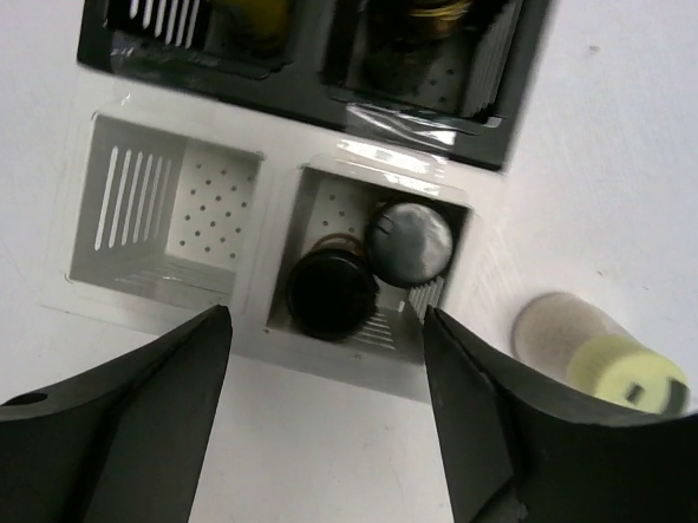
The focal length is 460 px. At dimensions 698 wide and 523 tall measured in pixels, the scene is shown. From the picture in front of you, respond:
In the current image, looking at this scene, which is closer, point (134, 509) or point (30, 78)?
point (134, 509)

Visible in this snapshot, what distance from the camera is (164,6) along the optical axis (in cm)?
22.4

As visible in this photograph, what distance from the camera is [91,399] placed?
73 millimetres

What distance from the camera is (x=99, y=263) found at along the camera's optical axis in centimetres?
22.8

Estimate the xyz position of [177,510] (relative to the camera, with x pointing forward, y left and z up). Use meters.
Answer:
(0.103, 0.039, -0.056)

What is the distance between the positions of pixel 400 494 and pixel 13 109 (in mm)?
402

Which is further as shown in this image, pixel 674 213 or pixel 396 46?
pixel 674 213

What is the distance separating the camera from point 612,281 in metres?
0.330

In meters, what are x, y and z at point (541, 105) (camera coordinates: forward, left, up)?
(0.314, -0.131, 0.106)

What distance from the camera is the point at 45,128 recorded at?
1.065ft

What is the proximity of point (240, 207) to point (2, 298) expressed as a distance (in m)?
0.202

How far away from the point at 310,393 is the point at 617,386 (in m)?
0.205

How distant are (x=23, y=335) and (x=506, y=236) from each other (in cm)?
36.7

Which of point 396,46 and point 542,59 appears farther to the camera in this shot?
point 542,59

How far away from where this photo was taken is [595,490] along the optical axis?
2.11 inches

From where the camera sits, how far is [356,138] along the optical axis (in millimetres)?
195

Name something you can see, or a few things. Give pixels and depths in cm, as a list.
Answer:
- jar [582,346]: 25.8 cm
- white box [129,194]: 24.2 cm

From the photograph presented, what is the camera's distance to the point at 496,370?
93mm
